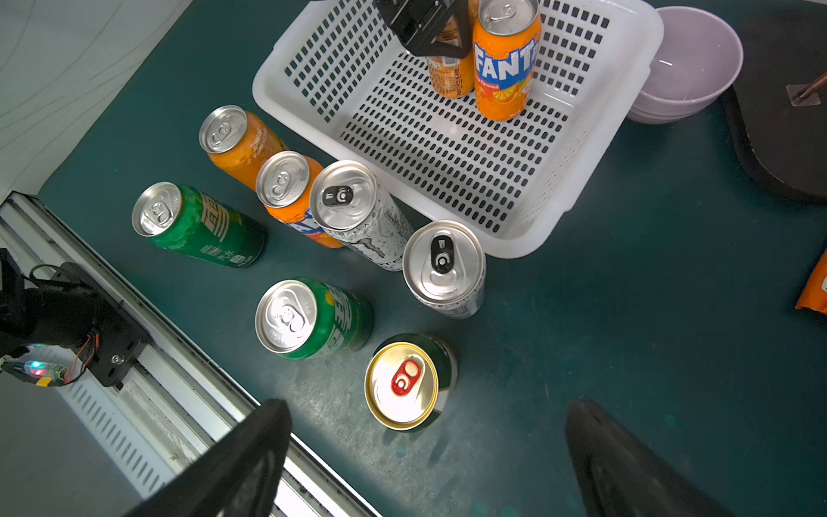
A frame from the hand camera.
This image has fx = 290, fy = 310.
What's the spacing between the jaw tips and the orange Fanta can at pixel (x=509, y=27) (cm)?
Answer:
31.0 centimetres
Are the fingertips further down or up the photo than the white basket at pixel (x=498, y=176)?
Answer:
Down
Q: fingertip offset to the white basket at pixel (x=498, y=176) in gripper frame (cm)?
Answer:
Right by 9.2 centimetres, up by 0.6 centimetres, forward by 29.8 centimetres
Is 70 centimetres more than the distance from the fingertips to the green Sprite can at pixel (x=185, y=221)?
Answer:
Yes
